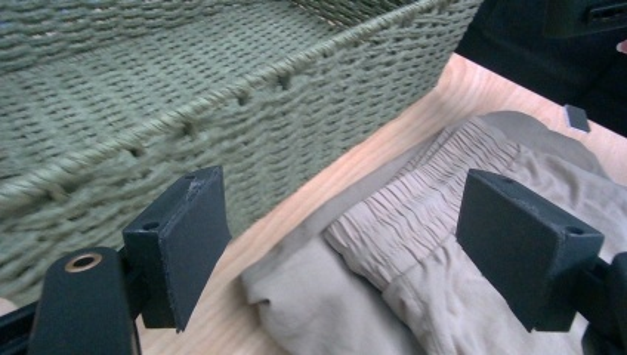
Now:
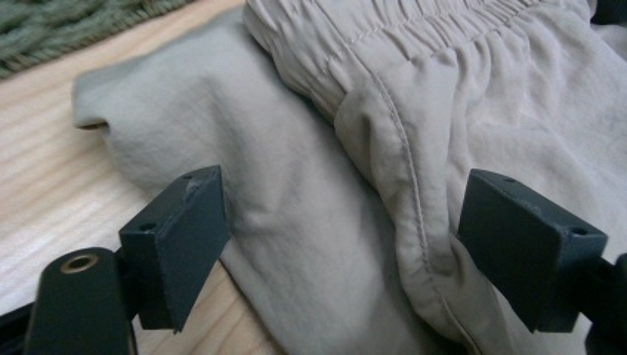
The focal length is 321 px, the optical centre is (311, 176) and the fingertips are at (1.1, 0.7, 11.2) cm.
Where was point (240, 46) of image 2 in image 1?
[324, 249]
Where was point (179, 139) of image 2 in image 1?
[301, 311]
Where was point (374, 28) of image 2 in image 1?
[398, 245]
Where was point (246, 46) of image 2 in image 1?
[327, 249]
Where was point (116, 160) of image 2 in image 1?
[266, 321]
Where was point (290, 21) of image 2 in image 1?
[354, 244]
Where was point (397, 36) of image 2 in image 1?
[410, 247]
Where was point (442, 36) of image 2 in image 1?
[434, 237]
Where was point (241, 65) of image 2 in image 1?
[328, 262]
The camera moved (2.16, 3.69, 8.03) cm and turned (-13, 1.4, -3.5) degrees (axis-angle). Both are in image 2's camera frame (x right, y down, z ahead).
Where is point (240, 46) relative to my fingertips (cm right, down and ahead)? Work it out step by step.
Same point in image 1: (324, 249)
Lens distortion: small
Corrected for the turn = (324, 249) rotated by (13, -1.4, 3.5) degrees = (314, 175)
Shift in y = 175 - 46 = 129 px
Pixels from centre = 175 - 176 = -1 px
Depth = (focal length · move down - pixels from centre · move ahead) / shift = (321 · 3.69 - (-1) · 8.03) / 129 = (1184.49 - (-8.03)) / 129 = 1192.52 / 129 = 9.2 cm
Right of the camera = (x - centre x) · depth / focal length = (240 - 311) · 9.2 / 321 = -2.0 cm
Down from the camera = (y - centre y) · depth / focal length = (46 - 176) · 9.2 / 321 = -3.7 cm
From the fingertips = (right, down, depth) - fingertips = (-2.0, -3.7, 9.2) - (1.1, 0.7, 11.2) = (-3.1, -4.4, -2.0) cm
Would the fingertips close on that exact spot? no
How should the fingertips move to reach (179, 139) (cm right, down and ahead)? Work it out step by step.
Same point in image 1: (301, 311)
Lens distortion: small
Corrected for the turn = (301, 311) rotated by (13, -1.4, 3.5) degrees = (288, 231)
Shift in x = 288 - 179 = 109 px
Pixels from centre = 288 - 311 = -23 px
Depth = (focal length · move right - pixels from centre · move ahead) / shift = (321 · 2.16 - (-23) · 8.03) / 109 = (693.36 - (-184.69)) / 109 = 878.05 / 109 = 8.1 cm
Right of the camera = (x - centre x) · depth / focal length = (179 - 311) · 8.1 / 321 = -3.3 cm
Down from the camera = (y - centre y) · depth / focal length = (139 - 176) · 8.1 / 321 = -0.9 cm
From the fingertips = (right, down, depth) - fingertips = (-3.3, -0.9, 8.1) - (1.1, 0.7, 11.2) = (-4.4, -1.6, -3.1) cm
Would the fingertips close on that exact spot? no
